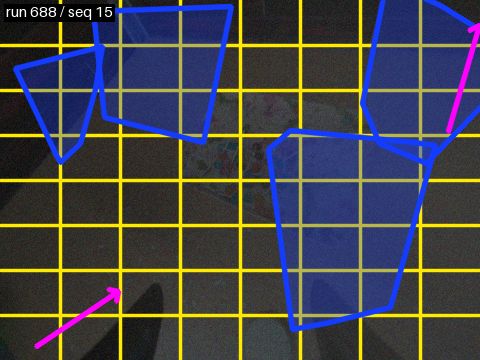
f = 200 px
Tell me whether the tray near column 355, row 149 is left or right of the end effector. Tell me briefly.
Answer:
Right, I think.
